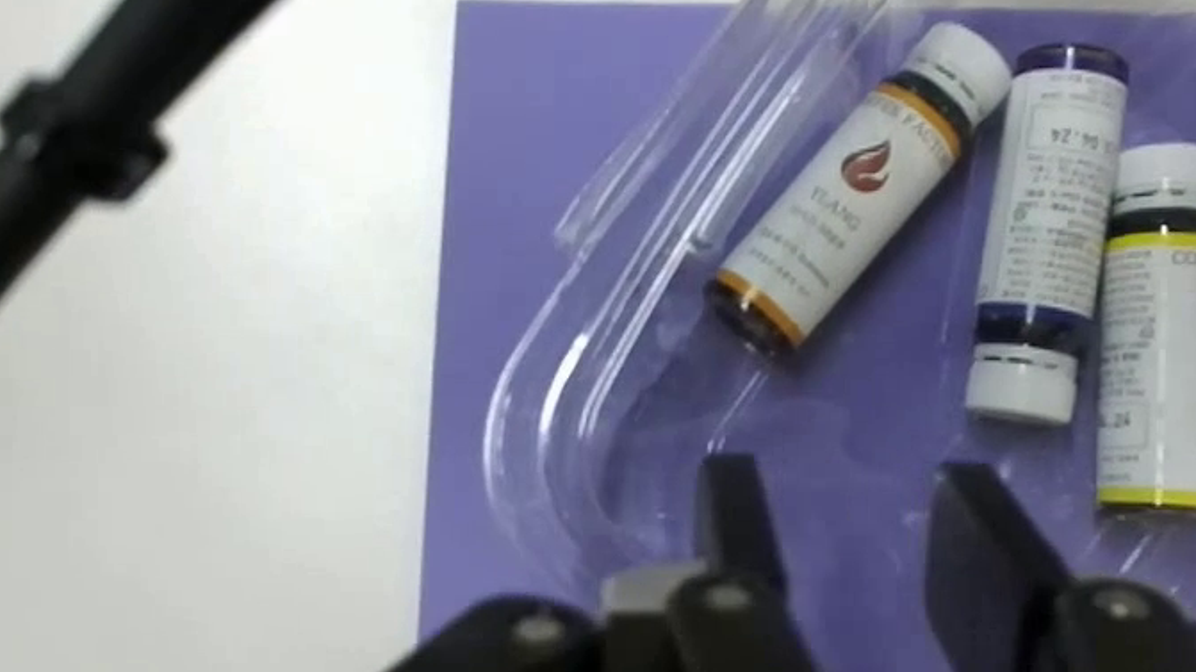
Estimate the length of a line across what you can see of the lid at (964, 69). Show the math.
Real size: about 2.2 cm
Opposite edges: (923, 35), (1001, 101)
Size in pixels = sqrt((1001 - 923)^2 + (101 - 35)^2) = 102 px
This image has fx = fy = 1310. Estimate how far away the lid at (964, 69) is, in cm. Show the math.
Distance = focal length * real size / size in pixels = 1310 * 2.2 / 102 = 28.3 cm
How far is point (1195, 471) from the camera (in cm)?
26.8
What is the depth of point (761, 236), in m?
0.280
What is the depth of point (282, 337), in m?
0.296
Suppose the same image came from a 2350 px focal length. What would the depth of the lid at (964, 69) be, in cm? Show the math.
Distance = focal length * real size / size in pixels = 2350 * 2.2 / 102 = 50.7 cm
